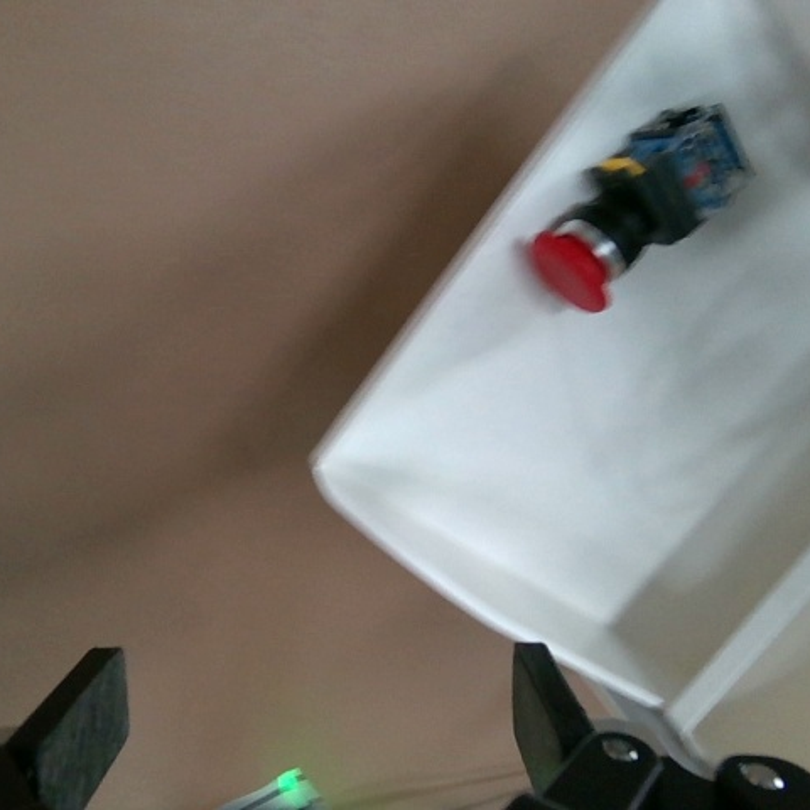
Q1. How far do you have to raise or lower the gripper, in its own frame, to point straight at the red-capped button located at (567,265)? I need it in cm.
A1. up: 10.9 cm

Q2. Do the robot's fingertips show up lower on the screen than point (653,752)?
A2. no

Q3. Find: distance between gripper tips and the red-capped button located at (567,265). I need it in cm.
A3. 16.3 cm

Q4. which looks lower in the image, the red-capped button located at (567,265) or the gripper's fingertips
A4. the gripper's fingertips

